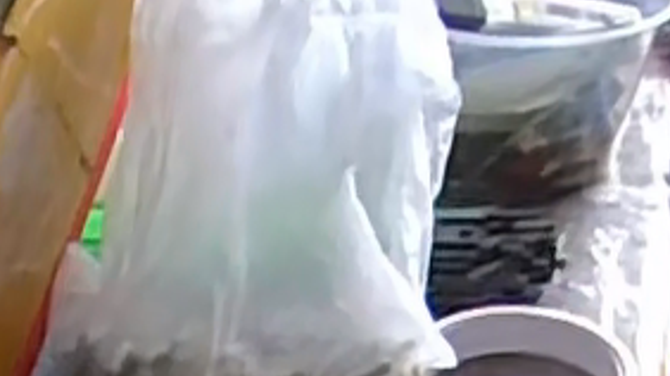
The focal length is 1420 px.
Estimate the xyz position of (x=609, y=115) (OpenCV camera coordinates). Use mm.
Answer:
(140, -37, 718)

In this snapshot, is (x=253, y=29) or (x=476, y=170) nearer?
(x=253, y=29)

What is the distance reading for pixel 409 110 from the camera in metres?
0.599

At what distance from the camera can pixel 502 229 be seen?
60.7 cm

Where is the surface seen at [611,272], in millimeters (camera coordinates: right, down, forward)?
(123, 38, 627)

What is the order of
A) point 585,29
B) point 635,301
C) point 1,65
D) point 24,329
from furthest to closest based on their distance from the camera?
point 585,29 → point 635,301 → point 24,329 → point 1,65

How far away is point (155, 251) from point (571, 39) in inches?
9.26

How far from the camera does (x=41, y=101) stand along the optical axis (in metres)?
0.498

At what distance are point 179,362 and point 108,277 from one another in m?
0.043

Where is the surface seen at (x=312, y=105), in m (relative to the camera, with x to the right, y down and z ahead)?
(-0.009, -0.033, 0.564)

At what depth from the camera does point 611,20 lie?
67.8 cm

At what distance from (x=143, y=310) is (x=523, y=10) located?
0.834 ft

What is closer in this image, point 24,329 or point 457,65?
point 24,329

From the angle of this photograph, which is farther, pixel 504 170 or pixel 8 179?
pixel 504 170

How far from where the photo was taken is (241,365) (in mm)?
531

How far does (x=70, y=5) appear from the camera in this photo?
0.519m

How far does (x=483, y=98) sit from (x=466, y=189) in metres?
0.048

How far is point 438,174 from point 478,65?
70 mm

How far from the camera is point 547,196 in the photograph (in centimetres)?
68.8

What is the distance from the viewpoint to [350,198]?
21.81 inches

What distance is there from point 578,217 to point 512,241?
7.8cm

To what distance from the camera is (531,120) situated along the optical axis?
67.6cm

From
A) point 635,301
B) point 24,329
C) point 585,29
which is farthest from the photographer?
point 585,29
